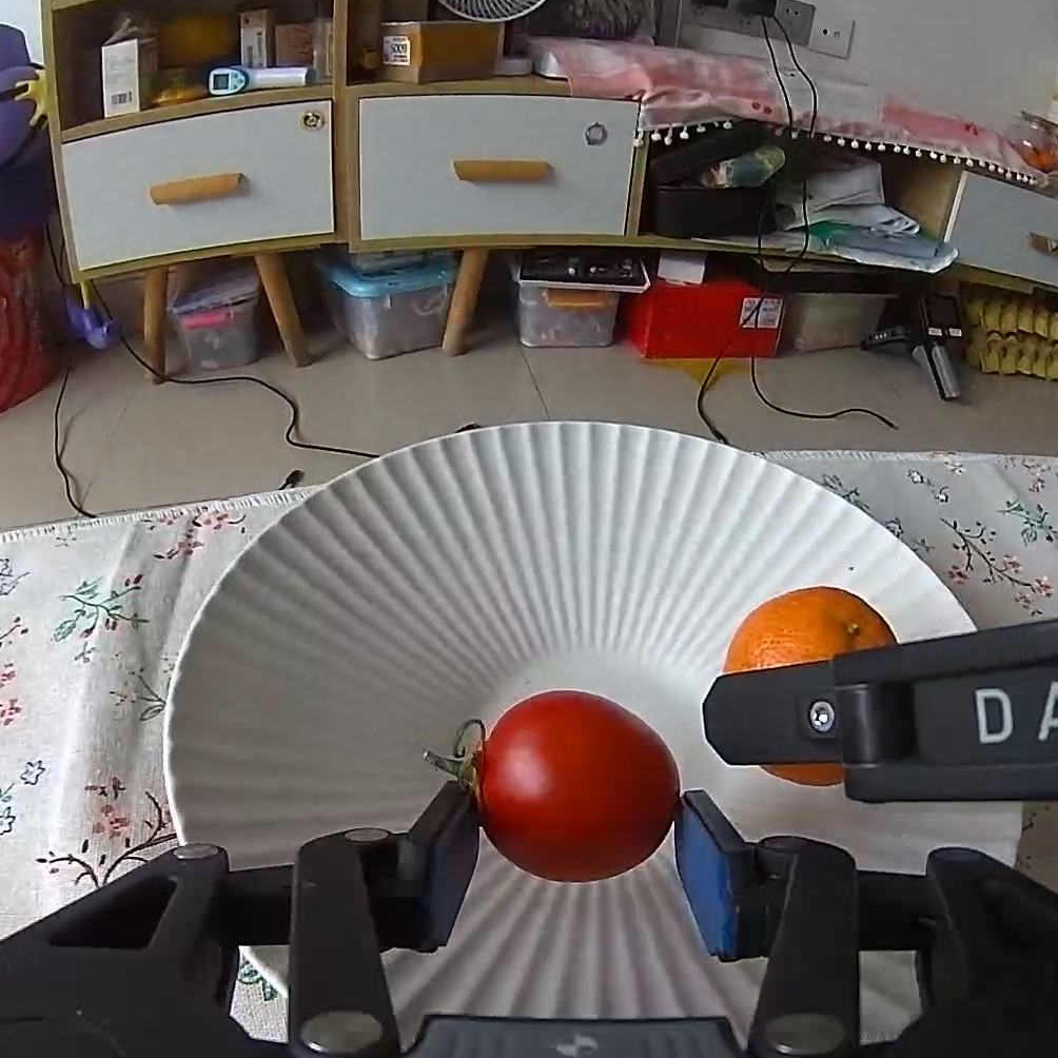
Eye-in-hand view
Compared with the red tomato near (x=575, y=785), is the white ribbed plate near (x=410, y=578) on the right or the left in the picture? Left
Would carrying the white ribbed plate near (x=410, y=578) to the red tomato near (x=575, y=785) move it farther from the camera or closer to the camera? Closer
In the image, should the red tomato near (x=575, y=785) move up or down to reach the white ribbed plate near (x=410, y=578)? Up
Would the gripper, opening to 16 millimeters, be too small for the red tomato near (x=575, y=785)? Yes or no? Yes
